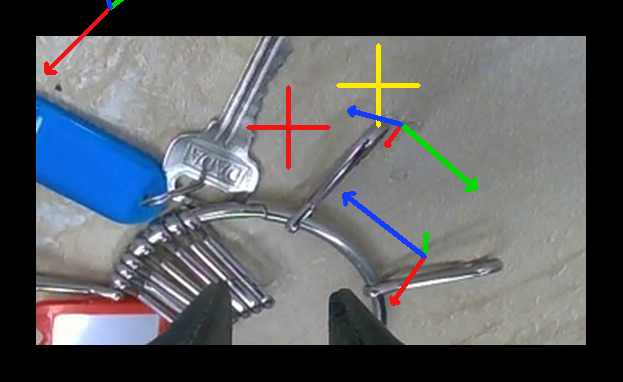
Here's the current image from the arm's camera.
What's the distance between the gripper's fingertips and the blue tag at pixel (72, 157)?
0.065 m
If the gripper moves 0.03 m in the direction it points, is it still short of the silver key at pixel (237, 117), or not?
Yes
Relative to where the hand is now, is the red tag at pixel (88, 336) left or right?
Left
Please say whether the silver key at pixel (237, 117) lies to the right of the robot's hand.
No
